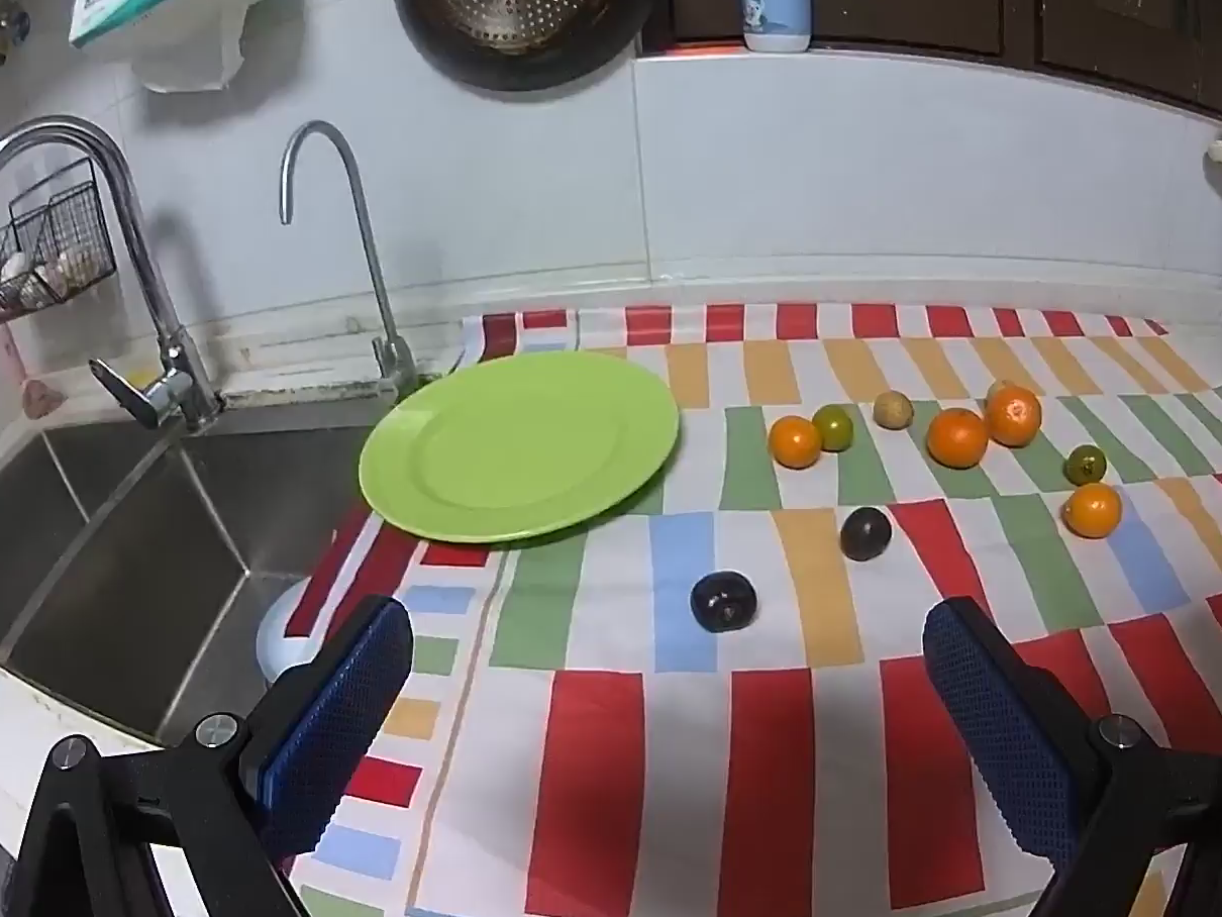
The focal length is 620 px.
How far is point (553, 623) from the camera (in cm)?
29.0
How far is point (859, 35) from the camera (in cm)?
48.8
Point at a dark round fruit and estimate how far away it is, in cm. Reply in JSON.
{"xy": [722, 601], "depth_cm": 27.3}
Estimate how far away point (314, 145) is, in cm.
48.0
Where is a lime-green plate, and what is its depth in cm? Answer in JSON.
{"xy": [520, 445], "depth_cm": 41.6}
